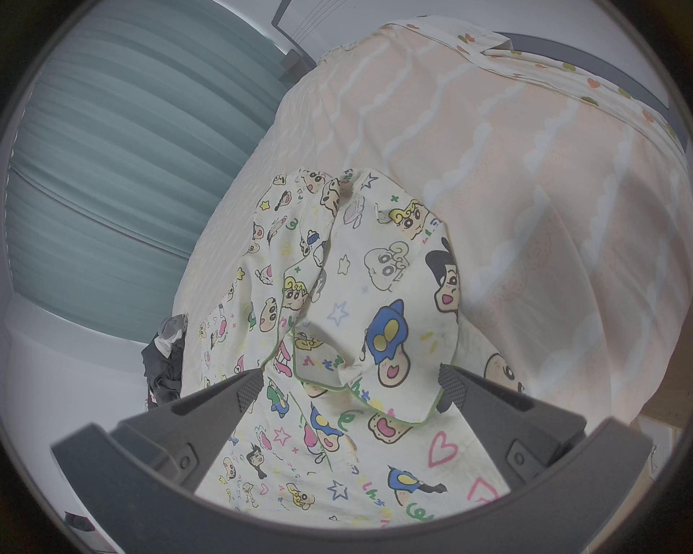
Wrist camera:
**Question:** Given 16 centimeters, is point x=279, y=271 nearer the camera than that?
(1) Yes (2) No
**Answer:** 2

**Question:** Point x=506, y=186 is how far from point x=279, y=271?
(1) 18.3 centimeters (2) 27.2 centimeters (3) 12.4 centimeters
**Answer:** 2

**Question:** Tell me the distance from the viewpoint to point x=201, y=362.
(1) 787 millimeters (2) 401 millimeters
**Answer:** 2

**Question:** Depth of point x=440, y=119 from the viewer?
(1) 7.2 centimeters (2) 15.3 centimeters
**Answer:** 2

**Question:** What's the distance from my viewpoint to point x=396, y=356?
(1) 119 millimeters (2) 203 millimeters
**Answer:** 1

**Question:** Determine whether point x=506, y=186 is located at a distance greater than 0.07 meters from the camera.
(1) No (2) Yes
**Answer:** 2

